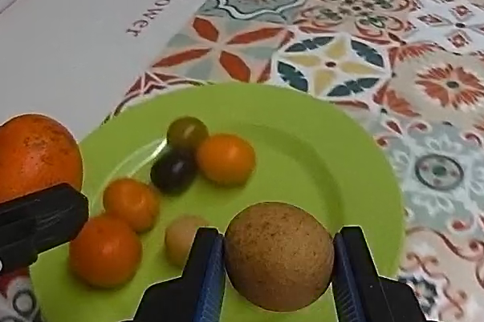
Is the small brown round fruit near column 278, row 246 less wide than 6 centimeters? True or false? -> true
Looking at the green plate near column 318, row 163, would the small brown round fruit near column 278, row 246 have to come closer to the camera or go farther from it to end up there? -> farther
To place the small brown round fruit near column 278, row 246 at the orange near column 32, row 152, would a person move it down or up in the picture? -> up
Keeping the orange near column 32, row 152 where it is, which way must the small brown round fruit near column 278, row 246 be moved to reach it, right or left? -> left
